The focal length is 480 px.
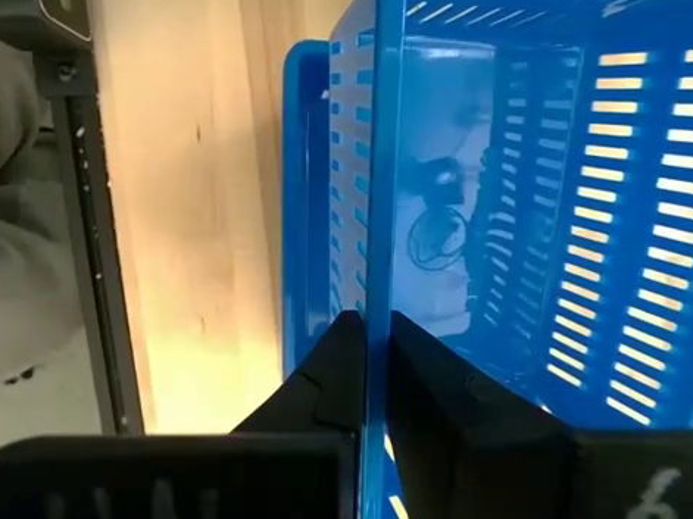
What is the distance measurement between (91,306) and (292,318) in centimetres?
10.9

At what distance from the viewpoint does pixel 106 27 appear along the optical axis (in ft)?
0.685

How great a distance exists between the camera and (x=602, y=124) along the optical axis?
0.191 metres

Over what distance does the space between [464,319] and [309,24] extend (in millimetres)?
157

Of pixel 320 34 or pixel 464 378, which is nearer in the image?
pixel 464 378

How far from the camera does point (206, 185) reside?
0.229 meters

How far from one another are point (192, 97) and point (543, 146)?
15.8 cm

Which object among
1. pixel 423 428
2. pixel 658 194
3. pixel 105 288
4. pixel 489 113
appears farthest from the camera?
pixel 105 288

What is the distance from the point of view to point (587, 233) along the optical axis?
0.649 feet

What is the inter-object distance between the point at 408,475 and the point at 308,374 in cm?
2.6

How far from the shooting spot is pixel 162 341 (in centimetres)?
23.8

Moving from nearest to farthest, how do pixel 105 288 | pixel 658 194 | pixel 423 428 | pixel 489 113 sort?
pixel 423 428
pixel 658 194
pixel 489 113
pixel 105 288

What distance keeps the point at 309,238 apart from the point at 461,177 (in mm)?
74

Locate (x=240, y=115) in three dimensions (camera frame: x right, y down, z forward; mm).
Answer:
(-50, -68, 227)

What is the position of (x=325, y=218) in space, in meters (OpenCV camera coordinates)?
(-0.008, -0.016, 0.187)

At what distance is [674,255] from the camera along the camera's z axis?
17.0cm

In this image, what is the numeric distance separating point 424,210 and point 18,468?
19.0 centimetres

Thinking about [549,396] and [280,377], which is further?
[280,377]

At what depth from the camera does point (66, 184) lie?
8.54 inches

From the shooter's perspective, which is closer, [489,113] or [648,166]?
[648,166]

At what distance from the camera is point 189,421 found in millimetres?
247

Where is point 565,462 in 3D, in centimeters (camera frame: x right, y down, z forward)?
(1.7, 1.5, 3.6)

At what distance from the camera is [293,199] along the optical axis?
0.179 meters
